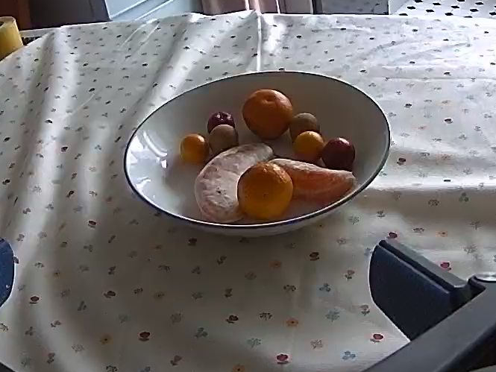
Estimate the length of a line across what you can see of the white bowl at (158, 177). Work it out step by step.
True size ≈ 20.2 cm
Opposite edges: (125, 169), (389, 138)
Apparent size = sqrt((389 - 125)^2 + (169 - 138)^2) = 266 px
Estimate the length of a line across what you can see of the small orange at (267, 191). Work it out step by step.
True size ≈ 3.8 cm
Opposite edges: (238, 191), (293, 191)
Apparent size = 293 - 238 = 55 px
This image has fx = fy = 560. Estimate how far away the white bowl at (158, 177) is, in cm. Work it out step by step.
Distance from the camera = focal length * true size / apparent size = 560 * 20.2 / 266 = 42.5 cm
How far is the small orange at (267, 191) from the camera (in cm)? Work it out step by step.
Distance from the camera = focal length * true size / apparent size = 560 * 3.8 / 55 = 38.7 cm
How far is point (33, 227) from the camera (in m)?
0.435
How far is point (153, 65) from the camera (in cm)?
66.8
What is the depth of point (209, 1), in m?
1.522
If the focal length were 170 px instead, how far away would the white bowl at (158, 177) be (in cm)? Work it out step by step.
Distance from the camera = focal length * true size / apparent size = 170 * 20.2 / 266 = 12.9 cm
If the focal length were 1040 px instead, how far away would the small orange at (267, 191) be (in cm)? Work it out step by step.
Distance from the camera = focal length * true size / apparent size = 1040 * 3.8 / 55 = 71.9 cm
